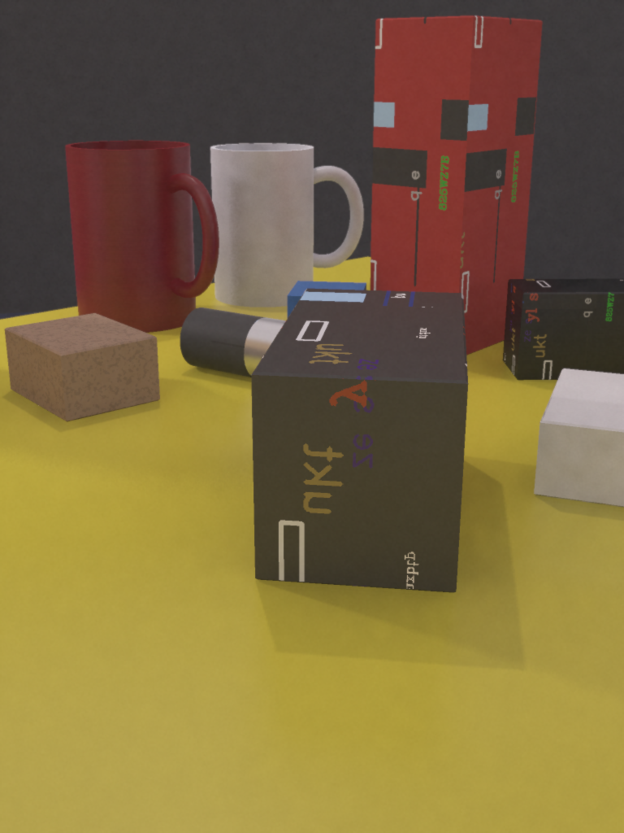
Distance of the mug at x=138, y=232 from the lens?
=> Around 606 mm.
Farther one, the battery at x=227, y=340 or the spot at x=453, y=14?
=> The spot at x=453, y=14.
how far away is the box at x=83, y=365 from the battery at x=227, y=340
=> Around 86 mm.
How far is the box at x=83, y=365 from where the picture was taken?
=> Around 468 mm.
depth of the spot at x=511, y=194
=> Around 578 mm.
